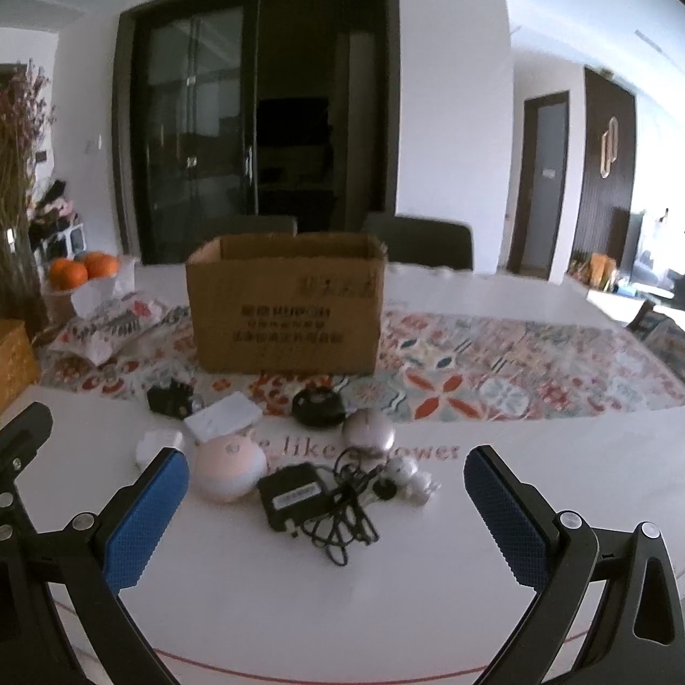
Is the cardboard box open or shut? Open
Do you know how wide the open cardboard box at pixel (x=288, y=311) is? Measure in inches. 8.9 in
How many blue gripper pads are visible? Two
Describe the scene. A white table with a colourful patterned band across it holds a cardboard box and a cluster of small items, including a black adapter with a tangled cable and a pale pink rounded object. Orange fruit and a red-and-white bag sit on the left. Behind the table are chairs, dark-framed glass doors and white walls.
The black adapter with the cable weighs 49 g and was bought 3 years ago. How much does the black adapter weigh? The black adapter weighs 49 g.
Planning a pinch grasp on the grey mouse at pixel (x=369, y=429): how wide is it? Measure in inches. I'd estimate 2.0 in.
